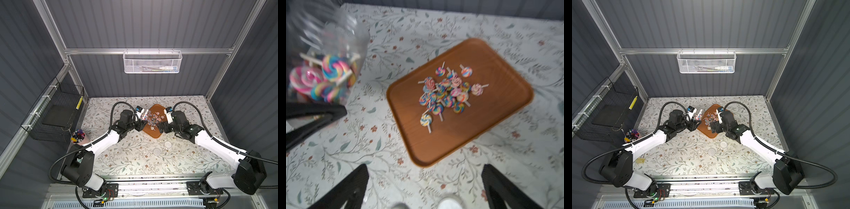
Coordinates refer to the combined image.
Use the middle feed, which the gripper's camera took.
**Question:** Left or right of the claw is the tray near (482, 128)?
**Answer:** right

